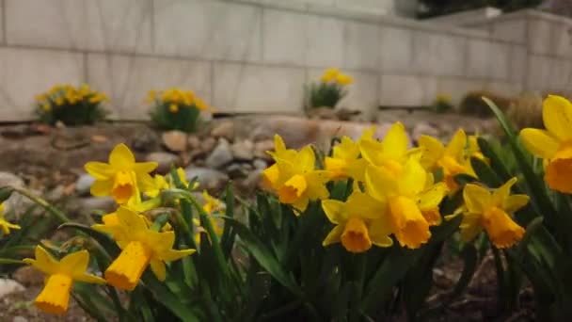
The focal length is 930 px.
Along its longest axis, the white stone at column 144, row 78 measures 39.1 centimetres.
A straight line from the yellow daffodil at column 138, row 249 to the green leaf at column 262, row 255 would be 11.2 centimetres long.
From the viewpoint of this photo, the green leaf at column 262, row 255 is 73.2 centimetres away.
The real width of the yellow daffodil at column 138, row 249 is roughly 6.0 centimetres.
